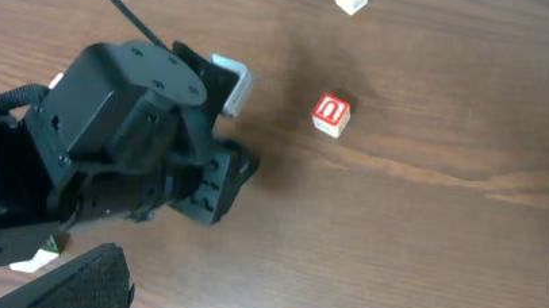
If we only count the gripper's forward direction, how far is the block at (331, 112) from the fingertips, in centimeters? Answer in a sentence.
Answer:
Along where the gripper points, the separation between its tips and the block at (331, 112) is 34.5 cm.
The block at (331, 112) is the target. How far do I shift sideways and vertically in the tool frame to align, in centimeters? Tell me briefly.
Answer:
Shift 0.6 cm to the left and 11.6 cm down.
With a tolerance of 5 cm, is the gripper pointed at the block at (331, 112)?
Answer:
nope
